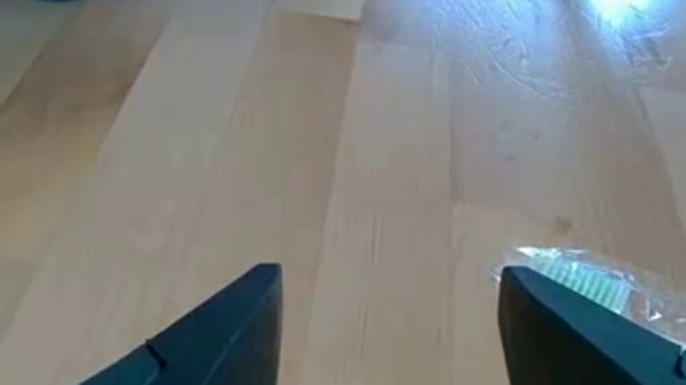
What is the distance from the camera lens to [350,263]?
9.18 inches

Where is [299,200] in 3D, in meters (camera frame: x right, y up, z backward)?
(-0.017, -0.003, -0.251)

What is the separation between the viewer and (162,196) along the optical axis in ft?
0.80

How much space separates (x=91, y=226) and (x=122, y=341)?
4.9 cm

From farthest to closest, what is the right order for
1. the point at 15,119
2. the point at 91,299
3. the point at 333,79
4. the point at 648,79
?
the point at 648,79, the point at 333,79, the point at 15,119, the point at 91,299

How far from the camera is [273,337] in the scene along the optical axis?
9.4 cm

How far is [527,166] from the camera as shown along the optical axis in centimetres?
27.7

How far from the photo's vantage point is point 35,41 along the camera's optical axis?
298 millimetres

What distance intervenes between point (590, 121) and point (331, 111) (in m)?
0.12

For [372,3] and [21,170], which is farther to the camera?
[372,3]

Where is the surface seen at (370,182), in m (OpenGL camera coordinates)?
(0.011, 0.004, -0.261)

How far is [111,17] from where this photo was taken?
317 millimetres

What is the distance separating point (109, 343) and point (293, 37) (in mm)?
179

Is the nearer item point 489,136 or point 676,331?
point 676,331

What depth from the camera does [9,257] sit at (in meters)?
0.22

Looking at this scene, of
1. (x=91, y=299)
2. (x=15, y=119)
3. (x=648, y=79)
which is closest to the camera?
(x=91, y=299)

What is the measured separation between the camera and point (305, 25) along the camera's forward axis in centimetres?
33.1

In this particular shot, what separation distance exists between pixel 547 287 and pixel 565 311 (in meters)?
0.01

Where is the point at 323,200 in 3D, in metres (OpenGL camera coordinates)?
(-0.008, -0.003, -0.252)

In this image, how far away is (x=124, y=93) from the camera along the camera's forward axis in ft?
0.92

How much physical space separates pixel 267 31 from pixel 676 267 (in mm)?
210

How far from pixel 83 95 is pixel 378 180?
0.432ft

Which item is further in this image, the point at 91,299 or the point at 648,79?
the point at 648,79
